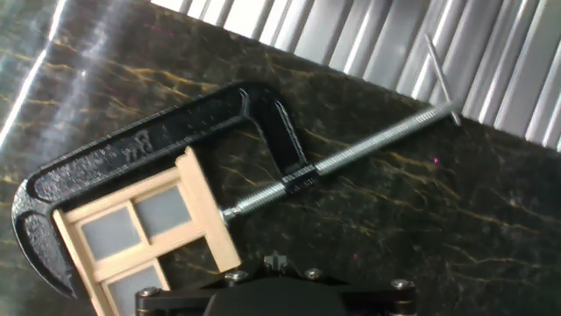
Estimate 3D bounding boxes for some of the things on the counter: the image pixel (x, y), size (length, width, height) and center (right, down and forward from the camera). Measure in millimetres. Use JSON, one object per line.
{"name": "black metal c-clamp", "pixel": [116, 161], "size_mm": [289, 124, 23], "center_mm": [-122, 21, 401]}

